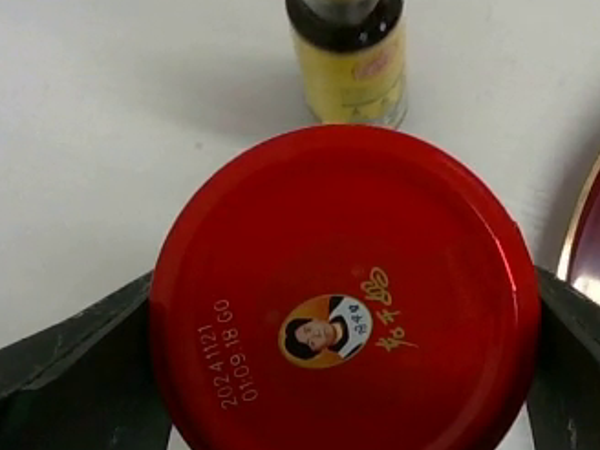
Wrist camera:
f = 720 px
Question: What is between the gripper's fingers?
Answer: A jar with a red lid

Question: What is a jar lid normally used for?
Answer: It closes a jar so that the contents stay fresh and don't spill.

Question: distance camera the red-lidded jar @ (x=346, y=311)
(in cm)
Answer: 11.9cm

Question: Could you work out the distance between the red-lidded jar @ (x=346, y=311) and the surface at (x=438, y=2)? (in cm)
Answer: 24.2cm

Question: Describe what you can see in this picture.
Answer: A round red lid with a small oval portrait and gold writing fills the middle of the view, with dark gripper fingers on either side. Behind it, a small bottle with a yellow label stands on a white surface. Part of a dark red, shiny object with a gold-colored rim shows at the right edge.

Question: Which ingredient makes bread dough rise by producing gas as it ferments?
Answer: Yeast

